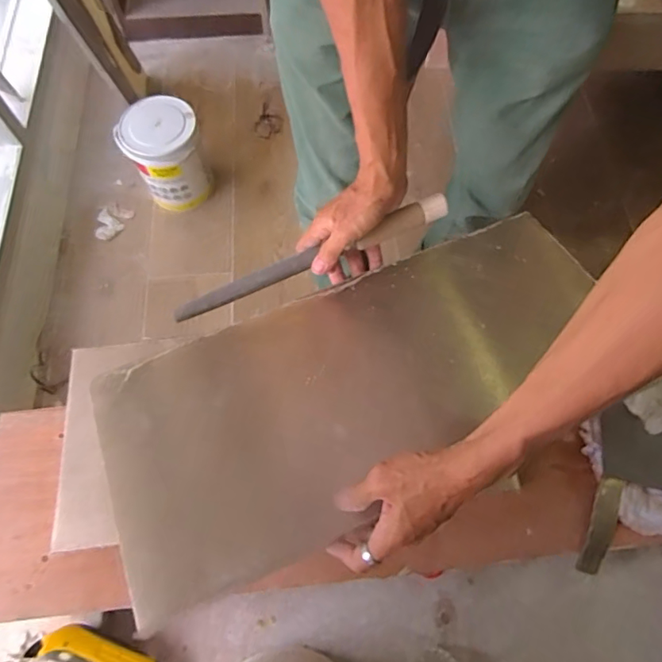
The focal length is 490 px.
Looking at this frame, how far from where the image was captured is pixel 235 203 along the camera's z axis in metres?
1.25

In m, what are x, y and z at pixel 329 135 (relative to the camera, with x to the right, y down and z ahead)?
(-0.001, -0.238, 0.595)

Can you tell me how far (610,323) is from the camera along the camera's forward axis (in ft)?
0.93

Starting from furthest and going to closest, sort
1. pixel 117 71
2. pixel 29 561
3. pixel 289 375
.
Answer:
pixel 117 71, pixel 29 561, pixel 289 375

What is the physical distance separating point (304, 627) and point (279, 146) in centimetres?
115.3

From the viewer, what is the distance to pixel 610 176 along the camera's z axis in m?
1.22

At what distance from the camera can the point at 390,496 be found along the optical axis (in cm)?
38.2

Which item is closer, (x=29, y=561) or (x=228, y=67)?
(x=29, y=561)

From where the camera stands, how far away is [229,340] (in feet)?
1.69

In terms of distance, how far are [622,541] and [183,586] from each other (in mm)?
499

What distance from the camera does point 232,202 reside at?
1.25 meters

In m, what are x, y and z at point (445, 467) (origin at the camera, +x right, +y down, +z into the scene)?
(0.086, 0.102, 0.366)

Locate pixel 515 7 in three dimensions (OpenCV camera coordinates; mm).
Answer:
(174, -305, 462)

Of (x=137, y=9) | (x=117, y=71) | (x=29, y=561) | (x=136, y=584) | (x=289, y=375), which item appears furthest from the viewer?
(x=137, y=9)

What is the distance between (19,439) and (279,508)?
0.38 m

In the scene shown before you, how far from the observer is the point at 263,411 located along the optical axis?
0.48 meters

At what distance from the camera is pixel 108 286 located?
114.6 cm

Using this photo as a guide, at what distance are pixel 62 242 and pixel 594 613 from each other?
130.0 centimetres

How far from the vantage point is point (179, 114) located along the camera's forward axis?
109.0 cm

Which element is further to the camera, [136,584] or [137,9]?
[137,9]

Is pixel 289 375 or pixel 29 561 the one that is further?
pixel 29 561

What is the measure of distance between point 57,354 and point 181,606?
89.7 cm

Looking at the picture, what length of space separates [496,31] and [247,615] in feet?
2.31
